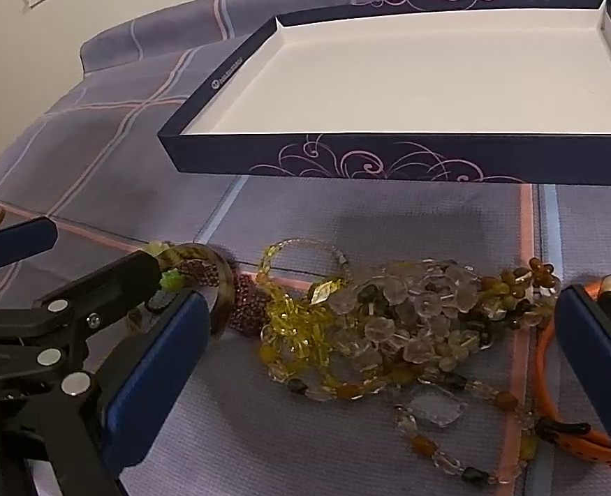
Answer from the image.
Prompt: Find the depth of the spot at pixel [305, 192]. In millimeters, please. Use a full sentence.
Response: Looking through the camera, the spot at pixel [305, 192] is about 234 mm away.

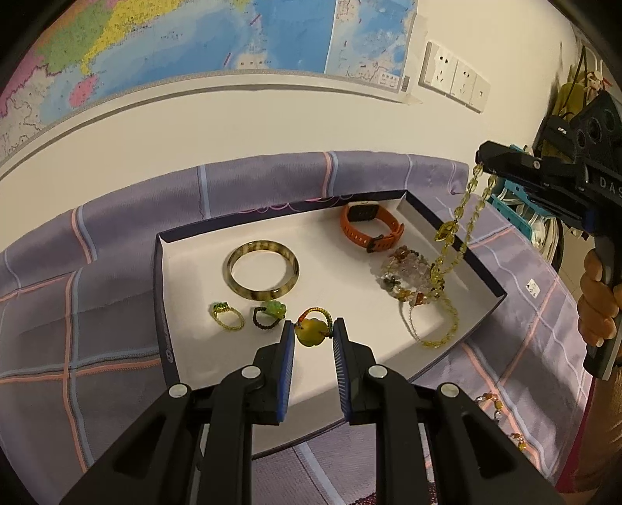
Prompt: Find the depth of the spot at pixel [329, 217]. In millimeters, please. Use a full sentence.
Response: Looking through the camera, the spot at pixel [329, 217] is about 258 mm away.

